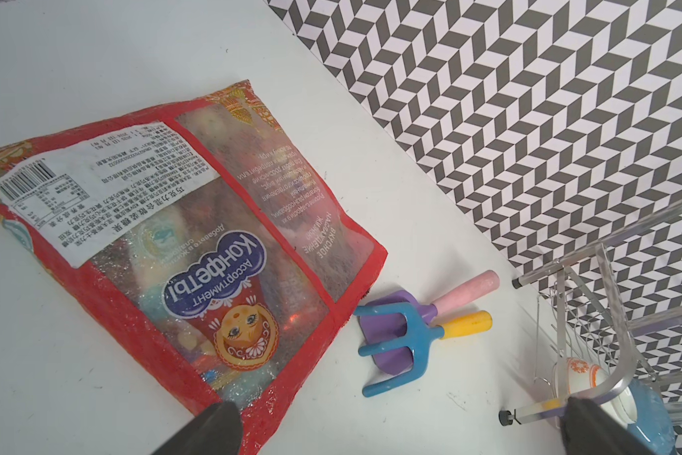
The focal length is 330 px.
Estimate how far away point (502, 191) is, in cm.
55.4
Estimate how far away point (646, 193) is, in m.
0.489
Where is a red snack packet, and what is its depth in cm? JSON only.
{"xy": [173, 209], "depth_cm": 23.7}
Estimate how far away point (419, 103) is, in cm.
50.7
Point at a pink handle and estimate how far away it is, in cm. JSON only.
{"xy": [483, 284], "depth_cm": 45.2}
